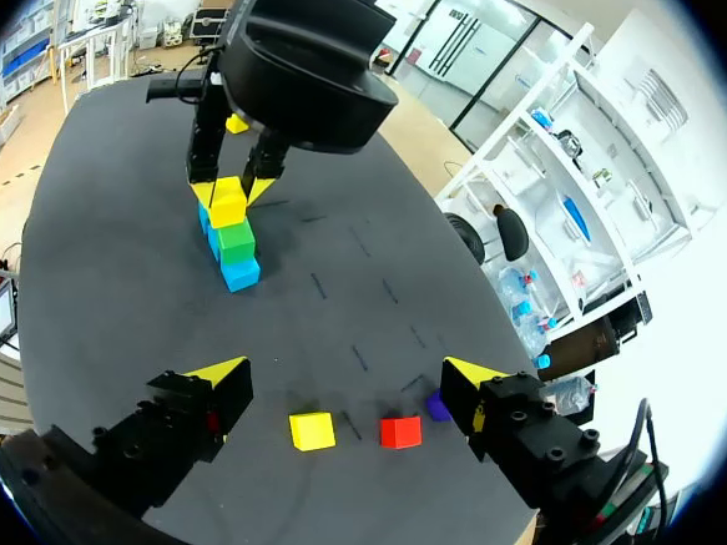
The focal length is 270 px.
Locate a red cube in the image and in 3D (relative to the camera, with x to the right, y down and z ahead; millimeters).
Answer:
(400, 433), at (36, 151, 212)

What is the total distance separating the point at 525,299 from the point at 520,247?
1.001ft

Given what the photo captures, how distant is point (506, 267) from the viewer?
3.985ft

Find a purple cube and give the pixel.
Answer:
(438, 407)

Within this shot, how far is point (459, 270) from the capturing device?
1.361 ft

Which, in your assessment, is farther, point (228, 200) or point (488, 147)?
point (488, 147)

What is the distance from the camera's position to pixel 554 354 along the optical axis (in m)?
1.33

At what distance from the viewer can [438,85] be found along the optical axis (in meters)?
2.64

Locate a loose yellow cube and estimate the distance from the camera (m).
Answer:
[309, 430], 0.181 m

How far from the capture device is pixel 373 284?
0.32 metres

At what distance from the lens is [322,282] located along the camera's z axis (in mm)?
291

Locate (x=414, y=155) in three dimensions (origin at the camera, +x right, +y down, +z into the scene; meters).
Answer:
(0.441, -1.000, 2.070)

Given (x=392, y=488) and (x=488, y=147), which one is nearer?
(x=392, y=488)

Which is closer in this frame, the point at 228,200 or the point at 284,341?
the point at 228,200

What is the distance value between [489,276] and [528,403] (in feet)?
4.38

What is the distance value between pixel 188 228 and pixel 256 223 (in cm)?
8.1

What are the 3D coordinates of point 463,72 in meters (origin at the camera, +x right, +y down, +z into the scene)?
(1.206, -2.361, 2.297)

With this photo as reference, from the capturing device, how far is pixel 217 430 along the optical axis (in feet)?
0.20

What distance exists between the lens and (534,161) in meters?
1.10

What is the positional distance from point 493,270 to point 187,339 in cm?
135.0
